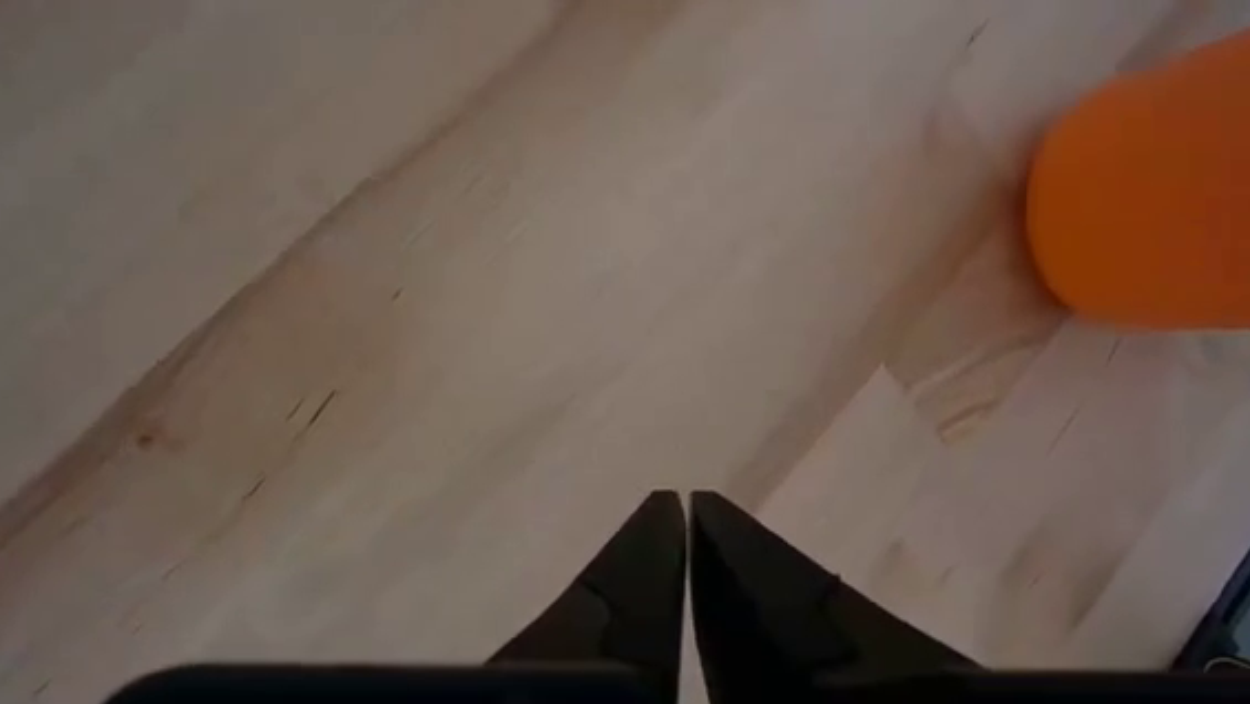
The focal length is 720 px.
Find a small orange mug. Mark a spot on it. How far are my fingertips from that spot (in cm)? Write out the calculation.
Where the fingertips would meet: pixel (691, 530), depth: about 11.0 cm
Small orange mug: pixel (1193, 198), depth: about 18.7 cm
Ahead = object depth - fingertip depth = 18.7 - 11.0 = 7.7 cm
Right of the fingertips: about 14.0 cm
Down from the fingertips: about -7.4 cm
Straight-line distance = sqrt(ahead^2 + right^2 + down^2) = sqrt(7.7^2 + 14.0^2 + (-7.4)^2) = 17.6 cm
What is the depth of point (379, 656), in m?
0.18
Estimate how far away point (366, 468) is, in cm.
17.4
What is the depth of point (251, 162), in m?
0.16
